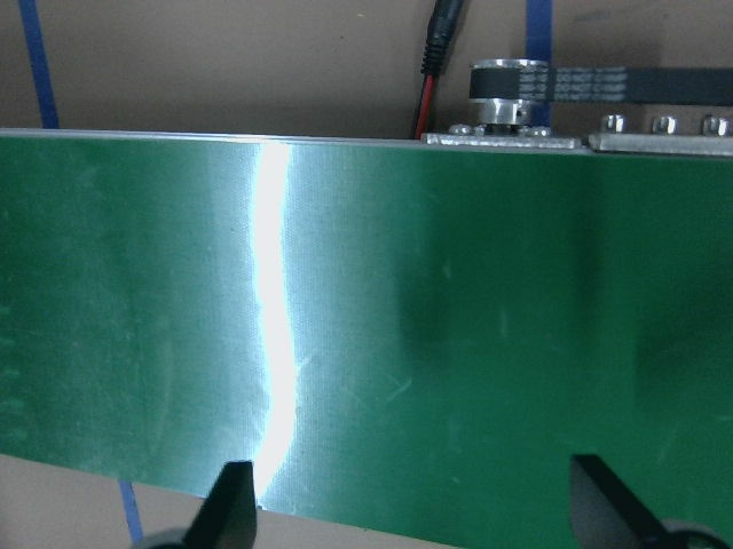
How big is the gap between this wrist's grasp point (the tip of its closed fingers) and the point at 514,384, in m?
0.048

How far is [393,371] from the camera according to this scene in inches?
7.51

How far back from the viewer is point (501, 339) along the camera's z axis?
178 millimetres

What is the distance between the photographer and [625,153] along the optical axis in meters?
0.155

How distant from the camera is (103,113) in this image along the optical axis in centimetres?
26.7

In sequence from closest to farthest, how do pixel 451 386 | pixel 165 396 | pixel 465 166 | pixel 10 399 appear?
1. pixel 465 166
2. pixel 451 386
3. pixel 165 396
4. pixel 10 399

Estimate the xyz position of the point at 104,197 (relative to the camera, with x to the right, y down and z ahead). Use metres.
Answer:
(-0.102, -0.028, 0.200)

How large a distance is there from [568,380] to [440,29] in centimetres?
14.4

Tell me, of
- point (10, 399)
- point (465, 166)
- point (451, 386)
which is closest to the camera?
point (465, 166)

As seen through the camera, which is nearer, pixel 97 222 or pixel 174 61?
pixel 97 222

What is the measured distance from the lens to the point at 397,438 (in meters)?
0.197

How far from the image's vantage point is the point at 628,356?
6.67 inches

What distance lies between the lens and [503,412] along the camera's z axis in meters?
0.184

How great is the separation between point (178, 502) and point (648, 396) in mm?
284

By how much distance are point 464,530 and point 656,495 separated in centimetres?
6.9

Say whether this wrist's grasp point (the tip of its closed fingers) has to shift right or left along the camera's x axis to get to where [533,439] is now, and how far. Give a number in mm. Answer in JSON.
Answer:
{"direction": "right", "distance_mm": 45}

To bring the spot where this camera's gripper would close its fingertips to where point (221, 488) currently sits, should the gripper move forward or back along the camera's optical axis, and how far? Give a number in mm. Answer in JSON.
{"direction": "back", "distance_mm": 31}

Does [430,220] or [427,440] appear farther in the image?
[427,440]

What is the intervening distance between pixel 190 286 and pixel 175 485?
0.305 feet

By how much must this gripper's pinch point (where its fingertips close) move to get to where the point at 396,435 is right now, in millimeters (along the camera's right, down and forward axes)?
(-2, 1, 37)

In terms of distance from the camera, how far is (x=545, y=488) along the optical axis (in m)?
0.188

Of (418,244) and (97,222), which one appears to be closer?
(418,244)

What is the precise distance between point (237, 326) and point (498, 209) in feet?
0.346

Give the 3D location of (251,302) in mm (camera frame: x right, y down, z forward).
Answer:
(-45, 12, 197)

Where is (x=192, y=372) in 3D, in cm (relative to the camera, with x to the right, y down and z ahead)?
(-7.2, 4.1, 21.1)

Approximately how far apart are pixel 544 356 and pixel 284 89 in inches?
6.43

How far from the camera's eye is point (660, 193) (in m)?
0.155
